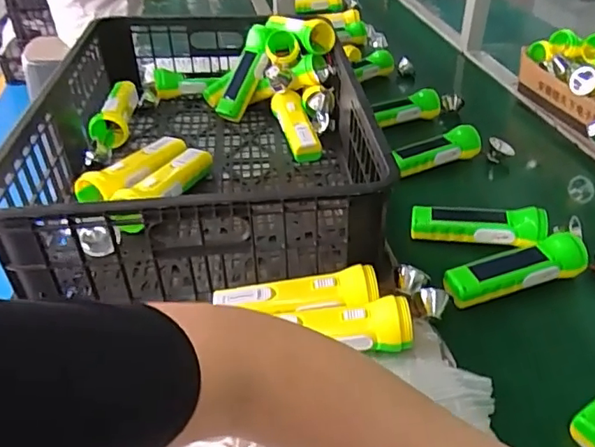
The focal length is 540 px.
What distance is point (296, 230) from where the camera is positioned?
66.5 centimetres

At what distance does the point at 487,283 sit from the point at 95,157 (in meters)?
0.508

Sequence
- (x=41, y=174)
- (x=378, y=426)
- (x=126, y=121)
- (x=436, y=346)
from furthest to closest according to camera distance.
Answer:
(x=126, y=121)
(x=41, y=174)
(x=436, y=346)
(x=378, y=426)

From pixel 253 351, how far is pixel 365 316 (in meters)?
0.194

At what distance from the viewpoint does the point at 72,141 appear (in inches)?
27.92

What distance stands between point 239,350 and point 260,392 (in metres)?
0.027

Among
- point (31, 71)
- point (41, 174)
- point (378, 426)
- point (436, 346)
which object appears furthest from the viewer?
point (31, 71)

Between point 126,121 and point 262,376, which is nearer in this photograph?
point 262,376

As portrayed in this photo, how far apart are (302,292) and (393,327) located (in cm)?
9.8

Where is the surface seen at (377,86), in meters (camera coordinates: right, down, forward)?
(0.156, -0.265, 1.025)

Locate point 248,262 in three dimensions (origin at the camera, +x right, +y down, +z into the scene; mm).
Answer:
(-52, 43, 609)

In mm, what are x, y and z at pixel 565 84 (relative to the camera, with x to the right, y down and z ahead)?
(407, -211, 778)

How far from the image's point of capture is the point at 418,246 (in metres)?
0.648

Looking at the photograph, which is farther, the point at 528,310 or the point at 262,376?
the point at 528,310

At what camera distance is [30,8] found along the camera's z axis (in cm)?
141.5

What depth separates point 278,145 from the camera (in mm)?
798

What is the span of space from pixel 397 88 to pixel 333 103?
0.275 m

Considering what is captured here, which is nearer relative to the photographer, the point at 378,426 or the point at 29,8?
the point at 378,426

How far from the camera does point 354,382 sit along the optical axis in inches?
12.70

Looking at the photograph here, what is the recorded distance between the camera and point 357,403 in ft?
1.033

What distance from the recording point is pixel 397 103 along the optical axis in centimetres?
84.9

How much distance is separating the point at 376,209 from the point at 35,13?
127.0cm

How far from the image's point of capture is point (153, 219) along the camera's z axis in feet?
1.614
